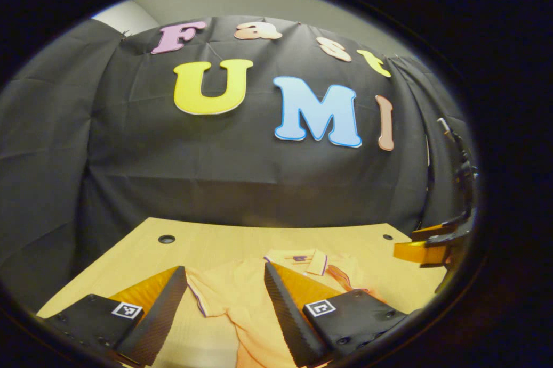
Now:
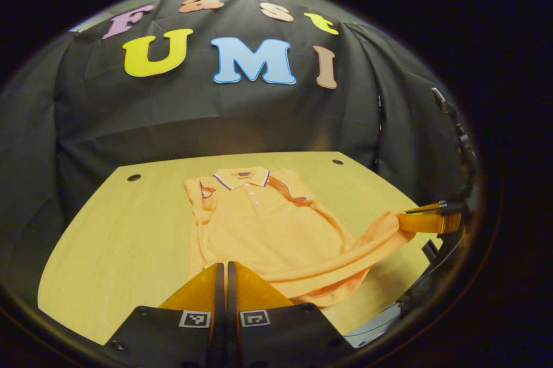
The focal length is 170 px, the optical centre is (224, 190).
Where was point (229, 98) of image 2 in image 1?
[289, 160]
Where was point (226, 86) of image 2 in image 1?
[287, 143]
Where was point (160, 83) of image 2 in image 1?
[212, 127]
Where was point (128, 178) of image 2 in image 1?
[160, 238]
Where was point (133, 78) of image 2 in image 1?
[183, 114]
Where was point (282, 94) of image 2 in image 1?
[345, 159]
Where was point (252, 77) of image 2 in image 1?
[318, 136]
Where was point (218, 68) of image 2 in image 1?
[281, 119]
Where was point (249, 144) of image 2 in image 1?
[303, 215]
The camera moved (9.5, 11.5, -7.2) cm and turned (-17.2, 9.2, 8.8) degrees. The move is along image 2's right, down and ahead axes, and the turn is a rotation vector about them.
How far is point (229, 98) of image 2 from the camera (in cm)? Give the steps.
Same point in image 1: (289, 160)
Lens distortion: too large to triangulate
Depth by eye: about 61.6 cm
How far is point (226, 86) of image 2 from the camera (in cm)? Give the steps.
Same point in image 1: (287, 143)
Lens distortion: too large to triangulate
Depth by eye: about 58.4 cm
